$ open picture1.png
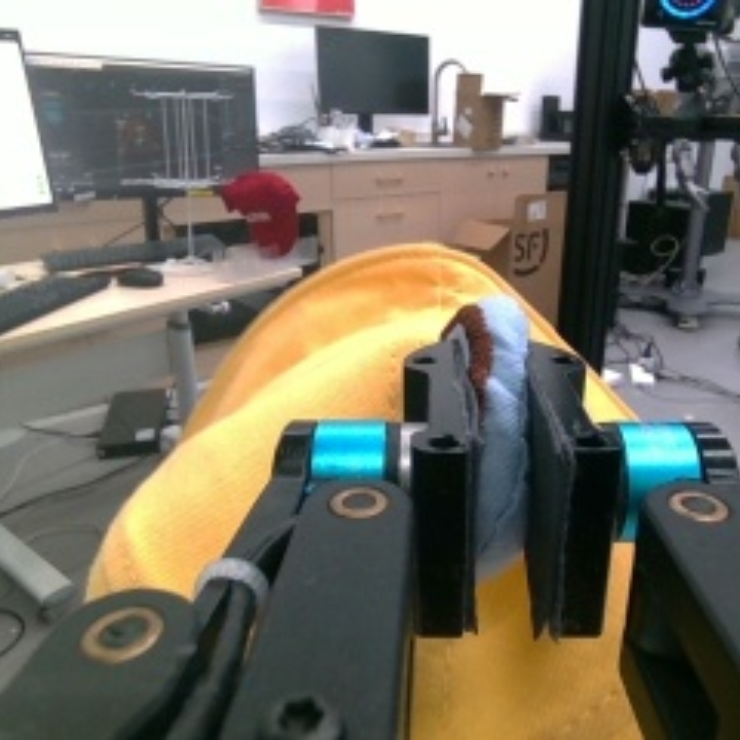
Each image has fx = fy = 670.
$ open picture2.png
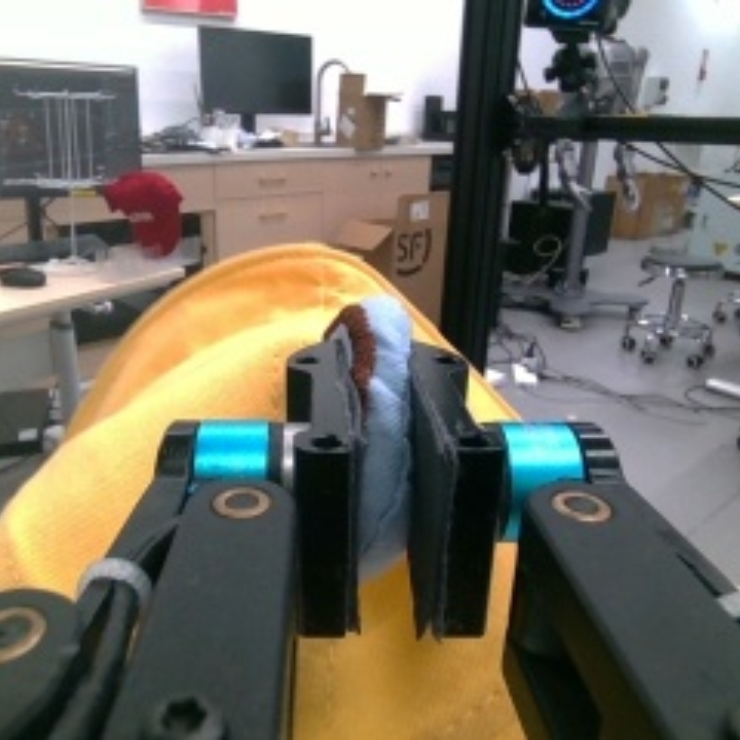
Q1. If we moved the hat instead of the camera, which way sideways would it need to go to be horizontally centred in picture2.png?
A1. right

